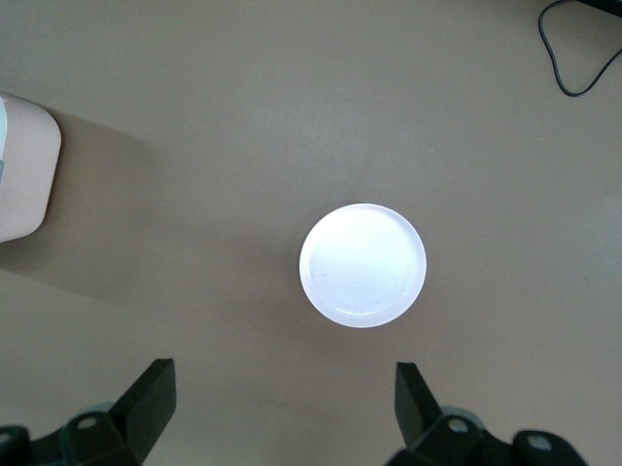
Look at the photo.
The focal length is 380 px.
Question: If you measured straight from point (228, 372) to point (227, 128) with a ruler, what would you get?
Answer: roughly 37.4 centimetres

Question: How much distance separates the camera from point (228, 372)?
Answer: 59.0 centimetres or so.

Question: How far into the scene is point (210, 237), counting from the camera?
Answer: Approximately 56.5 centimetres.

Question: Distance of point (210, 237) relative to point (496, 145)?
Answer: Roughly 44.0 centimetres.

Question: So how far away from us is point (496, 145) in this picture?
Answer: Close to 54.0 centimetres.

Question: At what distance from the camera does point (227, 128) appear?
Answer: 54.5 centimetres.

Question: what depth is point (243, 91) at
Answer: Roughly 53.8 centimetres from the viewpoint.

